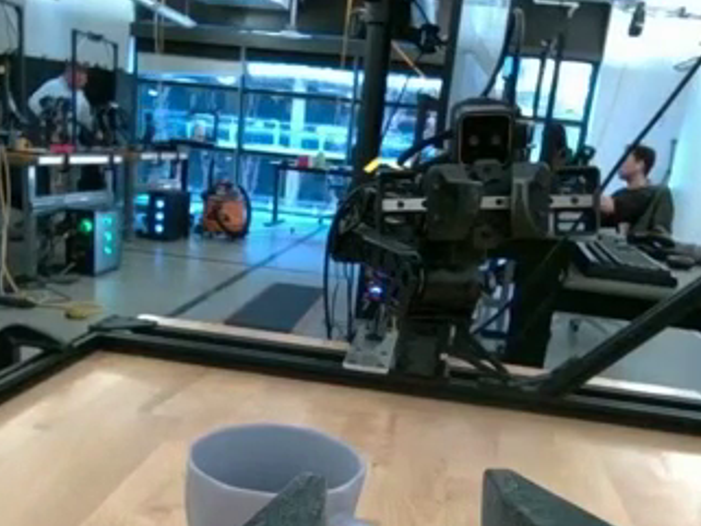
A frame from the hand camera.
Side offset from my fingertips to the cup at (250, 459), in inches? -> 2.3 inches to the left, approximately.
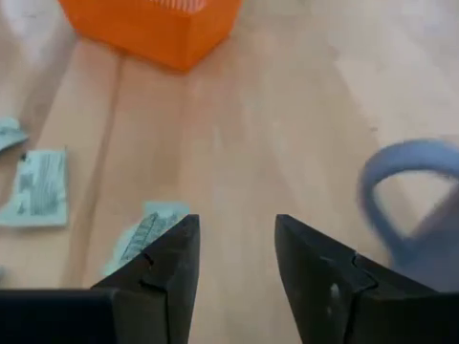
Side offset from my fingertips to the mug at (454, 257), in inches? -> 3.0 inches to the right, approximately.
